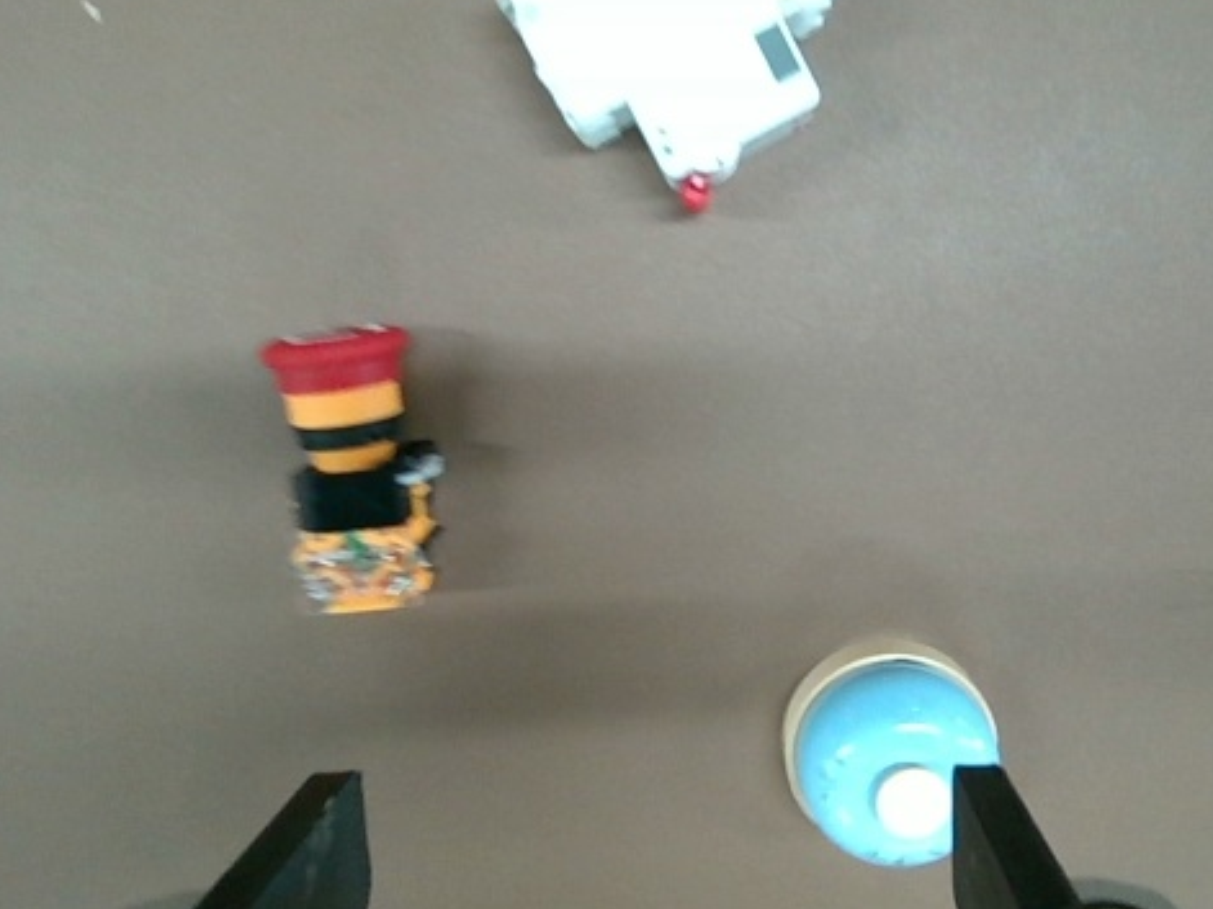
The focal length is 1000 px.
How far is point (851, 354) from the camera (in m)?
0.30
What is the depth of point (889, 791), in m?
0.27
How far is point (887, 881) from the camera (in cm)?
31.7
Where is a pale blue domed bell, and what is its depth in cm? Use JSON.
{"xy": [887, 755], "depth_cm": 27.5}
